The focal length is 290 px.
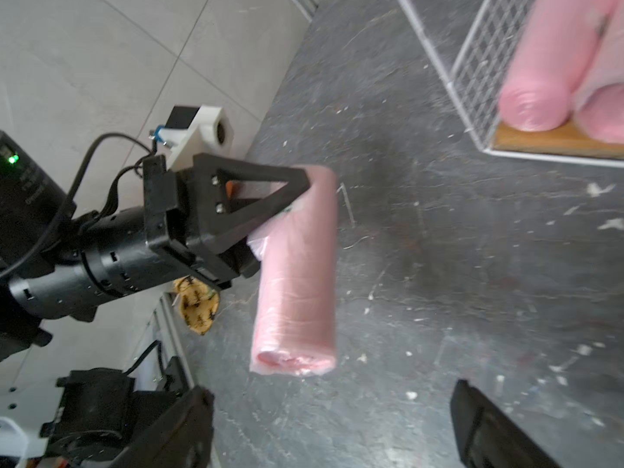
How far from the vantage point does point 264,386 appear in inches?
13.45

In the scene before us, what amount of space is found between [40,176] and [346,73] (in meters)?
0.396

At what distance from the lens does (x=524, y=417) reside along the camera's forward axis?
162mm

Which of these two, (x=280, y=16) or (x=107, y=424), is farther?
(x=280, y=16)

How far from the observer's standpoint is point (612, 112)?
5.62 inches

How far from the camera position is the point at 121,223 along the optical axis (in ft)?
0.693

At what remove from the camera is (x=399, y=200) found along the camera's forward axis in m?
0.290

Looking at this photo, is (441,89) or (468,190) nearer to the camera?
(468,190)

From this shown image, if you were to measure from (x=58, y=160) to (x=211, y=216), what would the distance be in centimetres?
54.7

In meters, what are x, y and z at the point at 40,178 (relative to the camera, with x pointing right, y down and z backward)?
(-0.163, -0.032, -0.193)

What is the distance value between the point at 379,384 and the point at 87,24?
0.699 meters

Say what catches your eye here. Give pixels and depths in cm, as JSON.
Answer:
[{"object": "shelf", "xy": [613, 148], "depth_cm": 16.1}, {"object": "pale pink roll", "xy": [297, 277], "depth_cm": 18.2}]

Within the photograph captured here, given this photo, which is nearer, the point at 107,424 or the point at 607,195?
the point at 607,195

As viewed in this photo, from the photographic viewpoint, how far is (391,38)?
39.8 cm

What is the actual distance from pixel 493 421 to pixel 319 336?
109 millimetres

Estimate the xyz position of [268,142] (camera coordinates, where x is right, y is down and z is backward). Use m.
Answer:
(-0.083, -0.167, -0.584)

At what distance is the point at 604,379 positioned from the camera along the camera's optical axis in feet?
0.468

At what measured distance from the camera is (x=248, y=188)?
221mm
